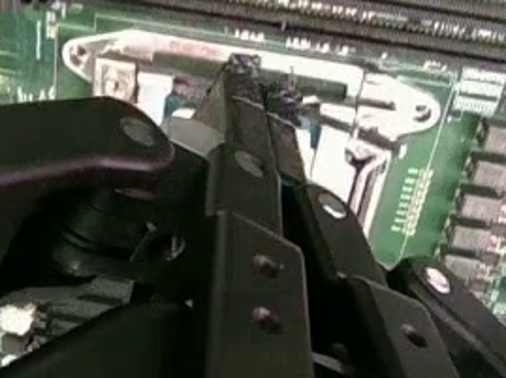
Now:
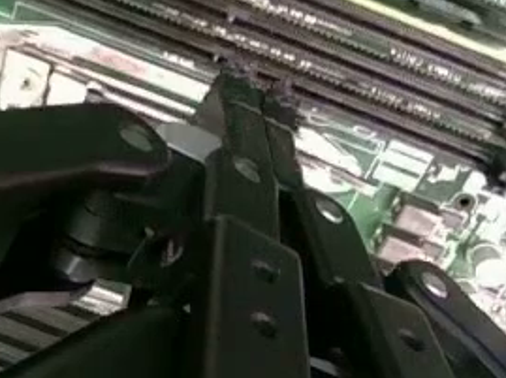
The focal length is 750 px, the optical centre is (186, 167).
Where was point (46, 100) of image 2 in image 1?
[137, 97]
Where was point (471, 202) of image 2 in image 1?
out of view
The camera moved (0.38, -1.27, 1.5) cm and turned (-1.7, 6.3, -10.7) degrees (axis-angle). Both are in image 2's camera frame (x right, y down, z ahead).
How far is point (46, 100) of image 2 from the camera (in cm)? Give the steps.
Match in image 1: (137, 97)
Lens distortion: small
Without the rotation = (137, 97) rotated by (1.7, -6.3, 10.7) degrees = (70, 58)
Parallax in y = 58 - 100 = -42 px
Pixels from centre = 58 - 167 = -109 px
Depth = (focal length * move down - pixels from centre * move ahead) / parallax = (750 * (-1.27) - (-109) * 1.5) / (-42) = (-952.5 - (-163.5)) / (-42) = -789 / (-42) = 18.8 cm
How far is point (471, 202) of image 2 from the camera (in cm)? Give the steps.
Match in image 1: out of view, so can't triangulate
Depth by eye ≈ 18.9 cm
